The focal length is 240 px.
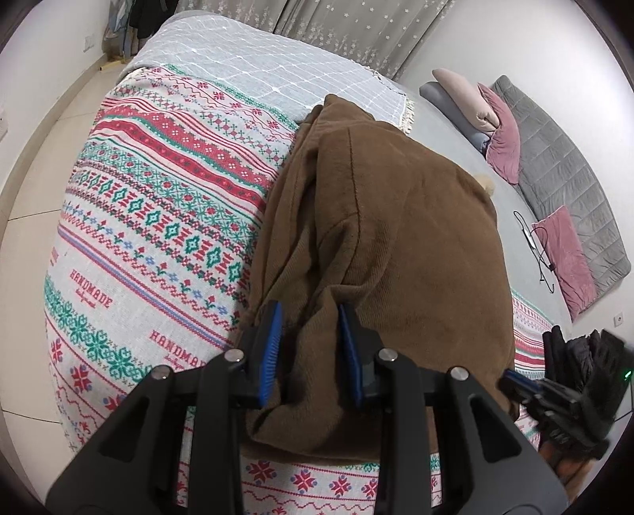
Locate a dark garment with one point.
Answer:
[575,357]

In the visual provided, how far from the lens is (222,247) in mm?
153

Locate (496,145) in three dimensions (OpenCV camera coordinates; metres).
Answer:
(1.112, -0.623, 1.022)

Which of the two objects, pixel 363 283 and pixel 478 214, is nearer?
pixel 363 283

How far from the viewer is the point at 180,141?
18.4cm

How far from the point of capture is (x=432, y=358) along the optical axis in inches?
4.47

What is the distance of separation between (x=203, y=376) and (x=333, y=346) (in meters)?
0.053

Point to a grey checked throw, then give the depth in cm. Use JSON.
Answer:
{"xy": [258, 67], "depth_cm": 37.5}

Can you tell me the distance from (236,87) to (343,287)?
348 mm

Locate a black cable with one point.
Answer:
[535,246]

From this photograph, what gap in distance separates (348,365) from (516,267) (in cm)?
63.0

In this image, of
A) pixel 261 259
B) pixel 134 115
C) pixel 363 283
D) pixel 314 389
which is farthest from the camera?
pixel 134 115

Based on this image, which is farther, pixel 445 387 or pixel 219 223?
pixel 219 223

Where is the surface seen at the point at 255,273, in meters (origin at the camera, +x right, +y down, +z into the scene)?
(-0.031, 0.014, 0.144)

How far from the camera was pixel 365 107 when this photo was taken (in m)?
0.477

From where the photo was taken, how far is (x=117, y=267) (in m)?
0.110

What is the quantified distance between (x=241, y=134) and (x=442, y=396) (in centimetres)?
25.9

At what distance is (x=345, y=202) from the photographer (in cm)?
12.7

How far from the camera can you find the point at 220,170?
19.0 centimetres

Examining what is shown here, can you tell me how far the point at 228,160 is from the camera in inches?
7.84

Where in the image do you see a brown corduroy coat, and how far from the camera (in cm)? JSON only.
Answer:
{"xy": [396, 246], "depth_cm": 13.6}
